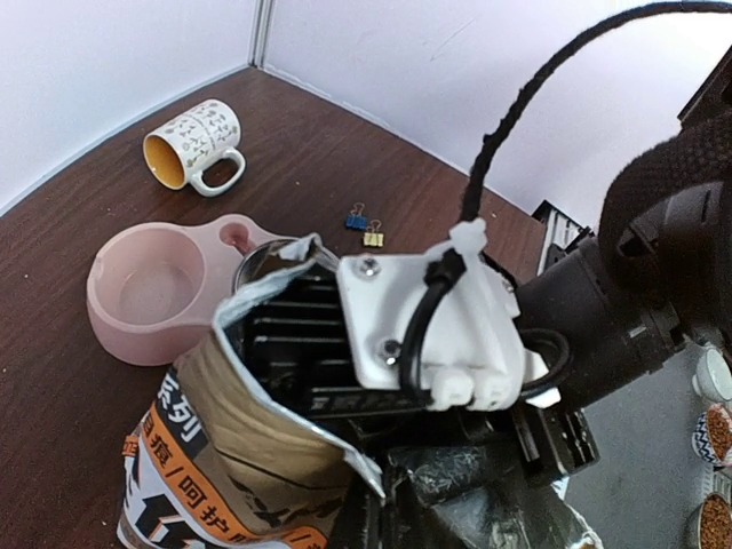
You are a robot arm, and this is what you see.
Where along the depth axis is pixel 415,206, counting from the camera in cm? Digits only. 59.1
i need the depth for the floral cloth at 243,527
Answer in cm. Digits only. not in view
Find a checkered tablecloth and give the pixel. checkered tablecloth not found
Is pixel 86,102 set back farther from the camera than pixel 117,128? no
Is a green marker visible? no
